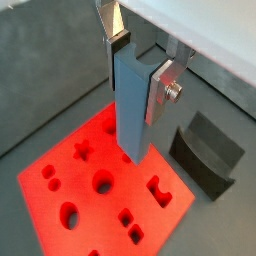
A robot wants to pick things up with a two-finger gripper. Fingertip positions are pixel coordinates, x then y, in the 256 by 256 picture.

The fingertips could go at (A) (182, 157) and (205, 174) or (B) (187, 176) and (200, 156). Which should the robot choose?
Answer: B

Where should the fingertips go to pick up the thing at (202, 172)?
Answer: [[193, 185], [198, 152]]

